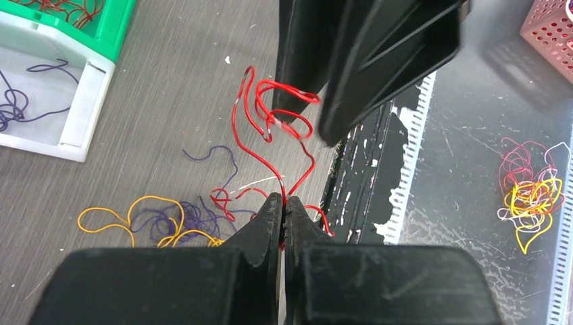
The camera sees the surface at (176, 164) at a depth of 14.8 inches.
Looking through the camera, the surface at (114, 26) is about 13.1 inches away.
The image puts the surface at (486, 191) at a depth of 19.9 inches.
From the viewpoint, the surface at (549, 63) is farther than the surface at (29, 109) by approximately 9.7 inches.
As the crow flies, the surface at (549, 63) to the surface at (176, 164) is 28.5 inches.
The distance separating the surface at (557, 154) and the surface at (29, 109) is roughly 33.6 inches.
